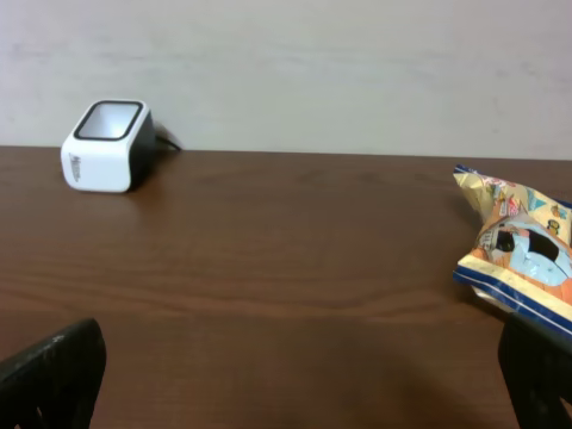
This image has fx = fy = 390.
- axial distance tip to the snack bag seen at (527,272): 165 mm.
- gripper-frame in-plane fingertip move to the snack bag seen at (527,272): Right: 166 mm, down: 84 mm.
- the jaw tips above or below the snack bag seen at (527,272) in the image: Below.
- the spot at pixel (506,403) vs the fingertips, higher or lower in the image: Lower.
